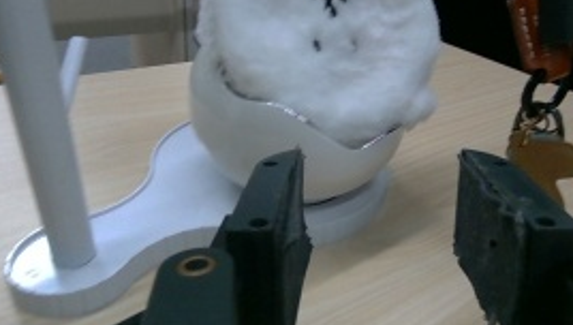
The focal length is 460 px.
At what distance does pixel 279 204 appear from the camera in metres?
0.088

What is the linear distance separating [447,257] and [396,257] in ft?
0.107

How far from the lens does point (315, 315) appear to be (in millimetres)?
234

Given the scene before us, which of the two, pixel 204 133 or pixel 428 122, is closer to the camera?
pixel 204 133

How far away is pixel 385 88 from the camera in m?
0.263

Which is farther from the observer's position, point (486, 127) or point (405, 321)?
point (486, 127)

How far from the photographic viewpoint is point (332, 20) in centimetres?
25.7

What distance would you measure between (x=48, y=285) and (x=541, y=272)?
0.731ft

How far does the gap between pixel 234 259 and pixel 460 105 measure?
44.7 centimetres

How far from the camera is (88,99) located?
1.423ft

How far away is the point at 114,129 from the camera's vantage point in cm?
38.9

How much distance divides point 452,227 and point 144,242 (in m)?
0.189

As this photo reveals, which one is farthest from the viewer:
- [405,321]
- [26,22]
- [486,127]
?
[486,127]

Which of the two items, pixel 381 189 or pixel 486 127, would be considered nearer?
pixel 381 189

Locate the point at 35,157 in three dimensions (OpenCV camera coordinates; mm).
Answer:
(-104, -2, 207)

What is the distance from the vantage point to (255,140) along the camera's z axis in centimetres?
24.1

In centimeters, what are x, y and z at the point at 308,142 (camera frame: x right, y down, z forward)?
(1.2, -1.0, 23.5)

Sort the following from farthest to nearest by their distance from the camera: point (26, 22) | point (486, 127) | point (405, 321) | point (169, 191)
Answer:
point (486, 127)
point (169, 191)
point (405, 321)
point (26, 22)

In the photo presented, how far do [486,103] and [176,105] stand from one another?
32.1 cm

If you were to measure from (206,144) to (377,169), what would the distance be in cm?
10.0

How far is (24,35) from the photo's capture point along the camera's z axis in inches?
7.07

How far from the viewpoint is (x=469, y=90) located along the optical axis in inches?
20.17

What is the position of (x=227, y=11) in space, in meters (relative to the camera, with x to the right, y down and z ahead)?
(-0.028, -0.073, 0.226)
